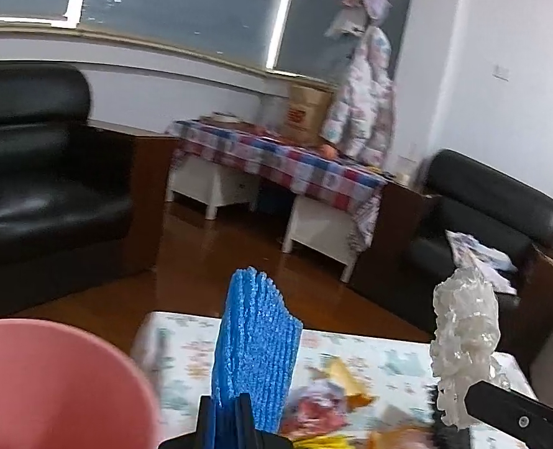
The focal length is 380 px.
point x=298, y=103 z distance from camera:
2.1 m.
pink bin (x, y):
x=5, y=424
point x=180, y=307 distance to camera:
1.3 m.
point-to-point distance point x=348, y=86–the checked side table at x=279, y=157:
0.5 m.
